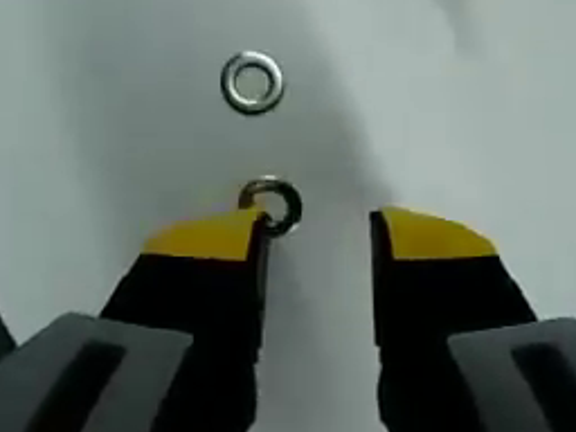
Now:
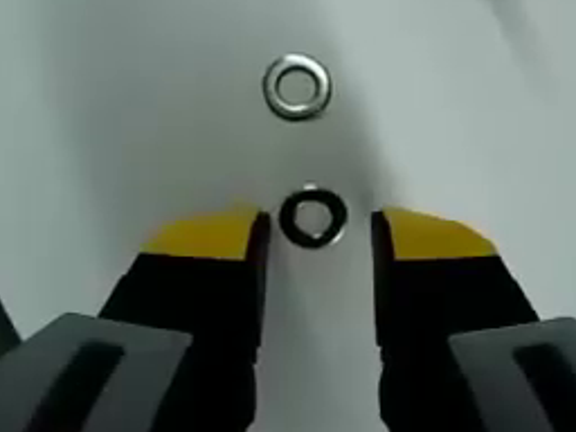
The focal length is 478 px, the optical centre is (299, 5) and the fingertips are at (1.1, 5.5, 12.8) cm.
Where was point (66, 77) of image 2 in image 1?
[46, 77]
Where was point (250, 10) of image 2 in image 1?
[215, 8]
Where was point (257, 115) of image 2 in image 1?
[217, 110]
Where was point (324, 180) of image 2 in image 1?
[281, 172]
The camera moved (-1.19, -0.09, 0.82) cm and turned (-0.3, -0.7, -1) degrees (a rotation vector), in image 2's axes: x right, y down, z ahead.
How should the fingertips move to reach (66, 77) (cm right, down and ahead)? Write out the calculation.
In image 1: (46, 77)
Lens distortion: too large to triangulate
Depth ~ 13.5 cm
Right of the camera ~ -7.3 cm
Down from the camera ~ 2.2 cm
Offset = (right, down, depth) - fingertips = (-7.3, 2.2, 13.5) - (1.1, 5.5, 12.8) = (-8.4, -3.3, 0.7) cm
Would closing now pinch that exact spot? no
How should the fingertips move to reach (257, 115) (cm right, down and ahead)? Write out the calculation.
In image 1: (217, 110)
Lens distortion: small
Without the rotation = (217, 110) rotated by (0.3, 0.7, 1) degrees = (221, 106)
Parallax in x = 221 - 257 = -36 px
Pixels from centre = 221 - 299 = -78 px
Depth = (focal length * move right - pixels from centre * move ahead) / parallax = (478 * (-1.19) - (-78) * 0.82) / (-36) = (-568.82 - (-63.96)) / (-36) = -504.86 / (-36) = 14.0 cm
Right of the camera = (x - centre x) * depth / focal length = (257 - 299) * 14.0 / 478 = -1.2 cm
Down from the camera = (y - centre y) * depth / focal length = (115 - 5) * 14.0 / 478 = 3.2 cm
Offset = (right, down, depth) - fingertips = (-1.2, 3.2, 14.0) - (1.1, 5.5, 12.8) = (-2.3, -2.3, 1.2) cm
Would closing now pinch that exact spot? no
